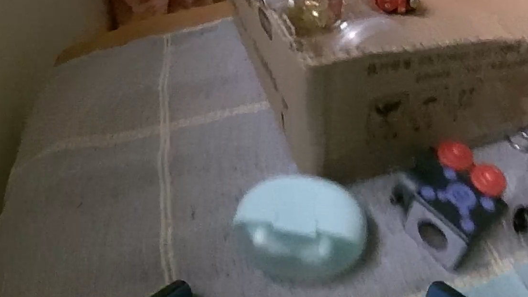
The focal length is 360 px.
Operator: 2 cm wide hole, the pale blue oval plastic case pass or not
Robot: no
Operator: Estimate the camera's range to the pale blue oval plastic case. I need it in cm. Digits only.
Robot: 14.7
